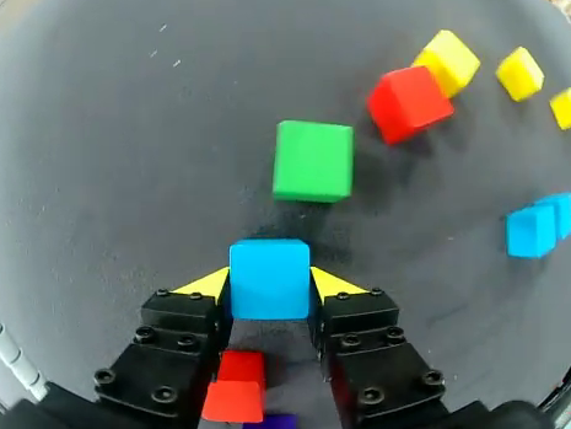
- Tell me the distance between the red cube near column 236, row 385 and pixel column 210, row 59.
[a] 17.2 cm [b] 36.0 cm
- a
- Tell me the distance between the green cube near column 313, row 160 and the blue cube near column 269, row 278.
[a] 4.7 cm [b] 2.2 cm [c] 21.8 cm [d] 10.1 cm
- a
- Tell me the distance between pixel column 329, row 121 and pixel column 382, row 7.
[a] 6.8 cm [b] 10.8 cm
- b
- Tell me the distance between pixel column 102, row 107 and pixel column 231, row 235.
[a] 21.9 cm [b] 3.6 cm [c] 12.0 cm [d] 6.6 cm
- c
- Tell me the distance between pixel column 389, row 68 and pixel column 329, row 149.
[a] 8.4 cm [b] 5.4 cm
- a
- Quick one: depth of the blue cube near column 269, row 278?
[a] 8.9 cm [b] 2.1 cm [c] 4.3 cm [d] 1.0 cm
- a
